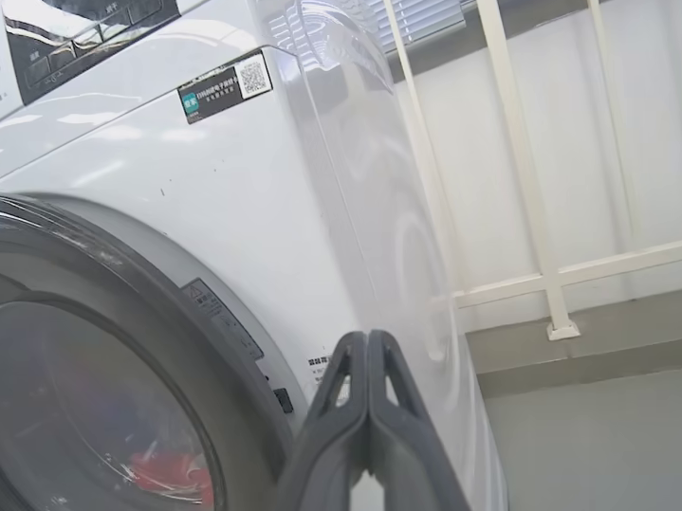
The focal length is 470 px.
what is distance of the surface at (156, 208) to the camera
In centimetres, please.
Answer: 31.7 cm or so.
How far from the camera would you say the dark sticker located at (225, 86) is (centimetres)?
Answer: I'd say 29.0 cm.
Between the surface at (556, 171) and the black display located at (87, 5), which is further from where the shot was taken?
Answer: The surface at (556, 171), it's more distant.
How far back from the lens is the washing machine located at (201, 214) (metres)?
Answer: Somewhere near 0.309 m.
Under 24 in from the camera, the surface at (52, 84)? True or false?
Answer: True.
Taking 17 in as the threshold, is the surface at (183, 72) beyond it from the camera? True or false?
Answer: False.
